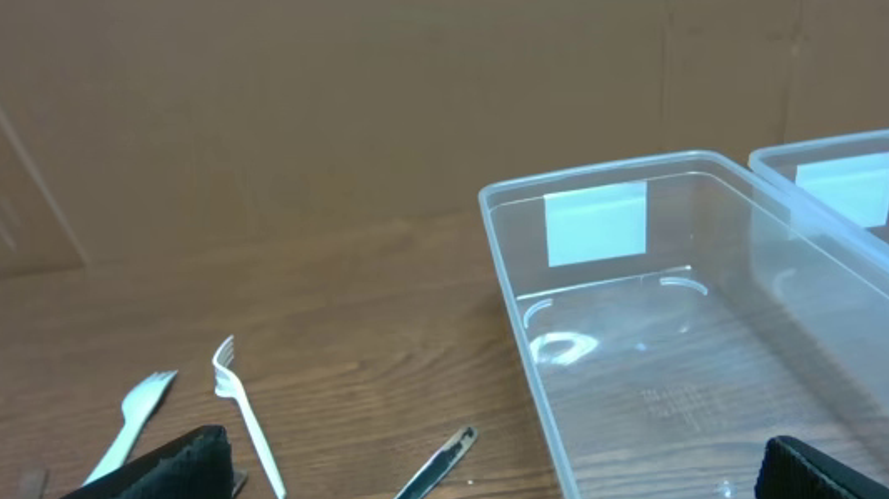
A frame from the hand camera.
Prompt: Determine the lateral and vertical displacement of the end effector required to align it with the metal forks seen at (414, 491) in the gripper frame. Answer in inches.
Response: Go 1.8 in to the left and 6.7 in down.

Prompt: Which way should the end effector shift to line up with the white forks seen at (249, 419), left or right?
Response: For the white forks seen at (249, 419), it's left.

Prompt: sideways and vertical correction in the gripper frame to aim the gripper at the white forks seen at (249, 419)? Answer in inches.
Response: The in-plane displacement from the gripper axis to the white forks seen at (249, 419) amounts to 6.5 in to the left and 7.1 in down.

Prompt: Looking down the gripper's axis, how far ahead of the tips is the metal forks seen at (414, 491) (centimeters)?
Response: 13.9 cm.

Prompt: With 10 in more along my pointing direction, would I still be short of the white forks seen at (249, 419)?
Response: No

